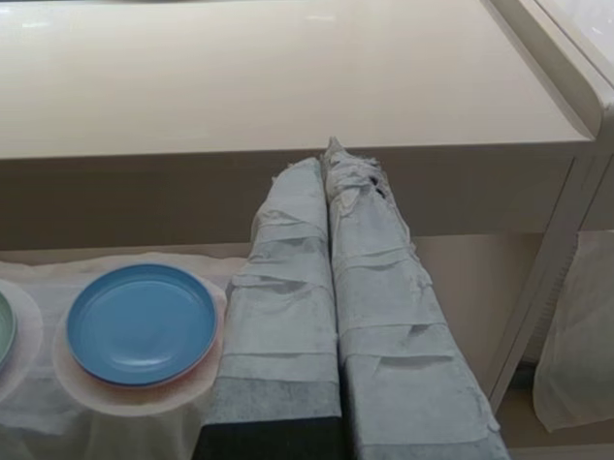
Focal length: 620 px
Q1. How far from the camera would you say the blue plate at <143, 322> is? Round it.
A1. roughly 83 cm

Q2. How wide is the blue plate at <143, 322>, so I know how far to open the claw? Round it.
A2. roughly 19 cm

